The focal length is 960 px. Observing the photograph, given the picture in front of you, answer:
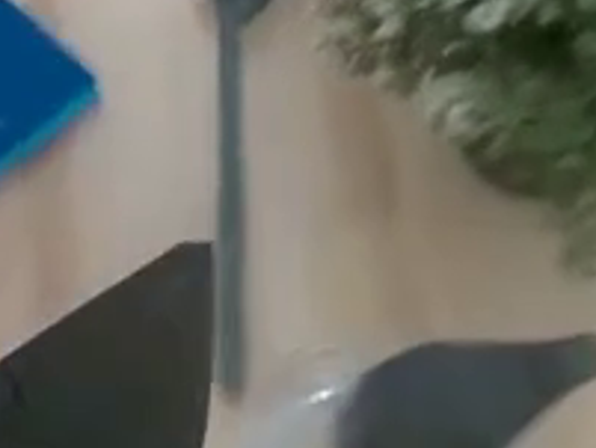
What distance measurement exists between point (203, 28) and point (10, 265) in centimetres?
12.5

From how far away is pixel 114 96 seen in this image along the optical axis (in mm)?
390

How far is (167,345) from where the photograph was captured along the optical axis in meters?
0.09

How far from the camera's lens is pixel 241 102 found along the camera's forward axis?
0.39m

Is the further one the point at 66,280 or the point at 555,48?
the point at 66,280

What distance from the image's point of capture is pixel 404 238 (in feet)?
1.23

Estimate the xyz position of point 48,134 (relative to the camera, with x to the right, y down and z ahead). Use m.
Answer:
(-0.097, -0.035, 0.378)

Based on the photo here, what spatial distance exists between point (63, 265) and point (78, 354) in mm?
294

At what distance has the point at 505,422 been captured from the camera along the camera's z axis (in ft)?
0.53

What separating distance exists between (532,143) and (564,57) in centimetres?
2.2

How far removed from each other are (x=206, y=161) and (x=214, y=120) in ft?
0.06

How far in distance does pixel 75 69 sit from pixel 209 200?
0.245ft

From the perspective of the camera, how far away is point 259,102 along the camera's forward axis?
0.39 m

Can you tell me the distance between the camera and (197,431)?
0.324ft

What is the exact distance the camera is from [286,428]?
345 mm

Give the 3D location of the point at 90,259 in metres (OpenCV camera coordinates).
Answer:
(-0.076, 0.012, 0.365)

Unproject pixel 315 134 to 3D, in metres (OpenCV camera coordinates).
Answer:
(0.008, -0.037, 0.388)

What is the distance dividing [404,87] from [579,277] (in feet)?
0.50

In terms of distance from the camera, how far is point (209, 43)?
40.2cm
